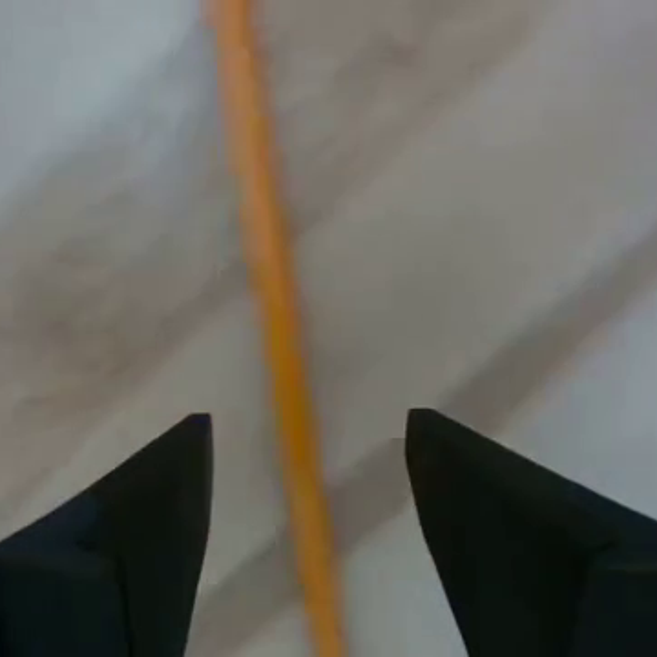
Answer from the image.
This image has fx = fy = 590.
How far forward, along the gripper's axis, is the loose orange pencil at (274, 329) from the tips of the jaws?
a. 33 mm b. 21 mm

b.

